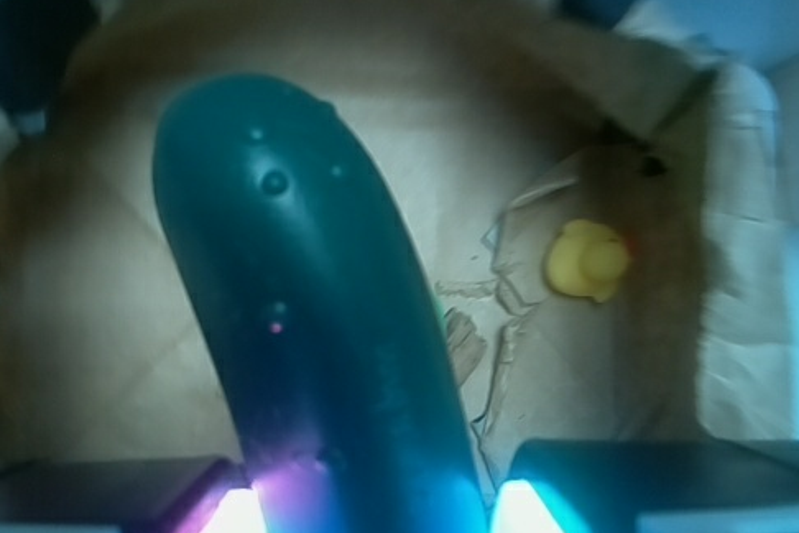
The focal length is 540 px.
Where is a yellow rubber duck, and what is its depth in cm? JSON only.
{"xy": [587, 260], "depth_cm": 21.9}
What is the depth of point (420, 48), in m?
0.212
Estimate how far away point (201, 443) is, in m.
0.210
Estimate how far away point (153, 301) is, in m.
0.210
